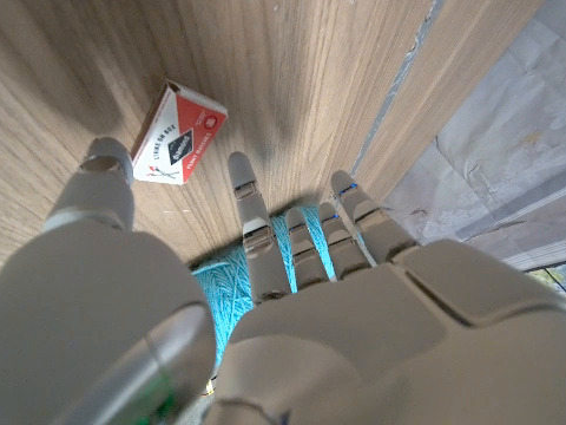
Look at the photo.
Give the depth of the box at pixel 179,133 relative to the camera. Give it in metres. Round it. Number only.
0.14
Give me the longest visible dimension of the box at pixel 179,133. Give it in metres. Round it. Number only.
0.06
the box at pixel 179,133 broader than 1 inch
yes
